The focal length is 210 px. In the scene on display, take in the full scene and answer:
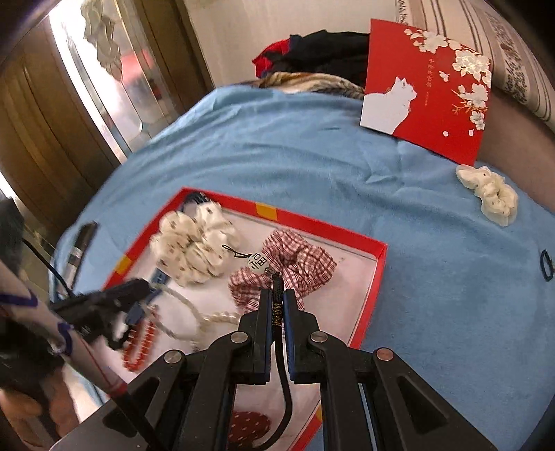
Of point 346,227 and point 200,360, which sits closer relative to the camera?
point 200,360

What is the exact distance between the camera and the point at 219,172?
1.017 ft

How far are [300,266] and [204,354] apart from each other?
0.11 m

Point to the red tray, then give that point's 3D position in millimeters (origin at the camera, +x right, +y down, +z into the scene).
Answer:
(376, 278), at (86, 32, 161)

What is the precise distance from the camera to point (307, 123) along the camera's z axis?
1.169ft

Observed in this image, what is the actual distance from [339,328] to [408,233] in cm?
12.9

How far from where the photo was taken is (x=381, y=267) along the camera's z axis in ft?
0.51

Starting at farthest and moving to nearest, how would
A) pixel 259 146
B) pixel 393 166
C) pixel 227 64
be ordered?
1. pixel 227 64
2. pixel 259 146
3. pixel 393 166

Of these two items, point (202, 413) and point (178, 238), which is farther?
point (178, 238)

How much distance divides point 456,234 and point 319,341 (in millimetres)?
229

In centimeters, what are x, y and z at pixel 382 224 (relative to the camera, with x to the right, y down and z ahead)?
(11.9, -1.6, 21.3)

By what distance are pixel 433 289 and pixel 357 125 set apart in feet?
1.04

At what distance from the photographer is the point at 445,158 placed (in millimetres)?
262

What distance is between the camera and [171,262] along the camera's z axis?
0.596 feet

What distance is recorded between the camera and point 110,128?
0.56 metres

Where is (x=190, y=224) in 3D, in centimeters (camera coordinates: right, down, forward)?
(-8.6, -1.5, 20.6)

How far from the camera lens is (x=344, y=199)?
0.24 meters

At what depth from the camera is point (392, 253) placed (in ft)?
0.63
